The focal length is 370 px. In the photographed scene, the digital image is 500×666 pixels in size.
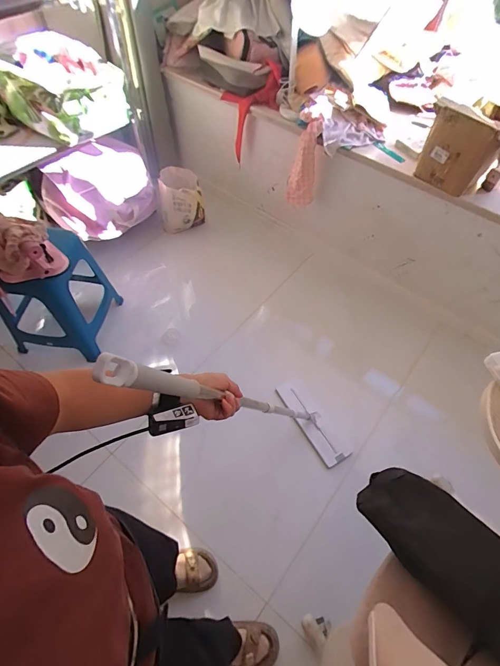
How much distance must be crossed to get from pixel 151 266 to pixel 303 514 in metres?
1.580

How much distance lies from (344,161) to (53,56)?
1.259 m

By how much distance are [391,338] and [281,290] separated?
671 mm

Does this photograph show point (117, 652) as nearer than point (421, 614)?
Yes

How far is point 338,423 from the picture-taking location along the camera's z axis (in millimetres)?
1549

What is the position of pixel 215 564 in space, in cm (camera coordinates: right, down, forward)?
(-11.8, 79.5, 127.3)

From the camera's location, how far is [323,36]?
150.2 cm

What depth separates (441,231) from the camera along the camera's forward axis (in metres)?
1.629

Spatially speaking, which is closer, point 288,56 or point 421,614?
point 421,614

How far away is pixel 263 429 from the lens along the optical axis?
1.568 m

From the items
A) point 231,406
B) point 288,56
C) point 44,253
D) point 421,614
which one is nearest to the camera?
point 231,406

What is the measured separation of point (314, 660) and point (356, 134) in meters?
1.948

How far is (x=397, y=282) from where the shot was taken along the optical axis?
75.69 inches

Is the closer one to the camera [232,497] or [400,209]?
[232,497]

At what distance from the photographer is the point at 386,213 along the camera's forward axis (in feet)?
5.634

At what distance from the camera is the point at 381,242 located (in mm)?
1836

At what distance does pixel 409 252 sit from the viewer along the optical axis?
1797mm

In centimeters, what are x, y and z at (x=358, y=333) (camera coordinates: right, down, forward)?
(62.8, 0.5, 215.1)

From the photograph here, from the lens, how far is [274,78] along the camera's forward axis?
164.4 centimetres

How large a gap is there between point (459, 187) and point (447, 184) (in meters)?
0.044

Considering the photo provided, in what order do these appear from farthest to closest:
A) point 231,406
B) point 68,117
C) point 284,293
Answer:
point 284,293 → point 68,117 → point 231,406

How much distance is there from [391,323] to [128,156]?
1.590 meters

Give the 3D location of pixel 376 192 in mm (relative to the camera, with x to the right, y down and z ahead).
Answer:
(563, -626, 1654)
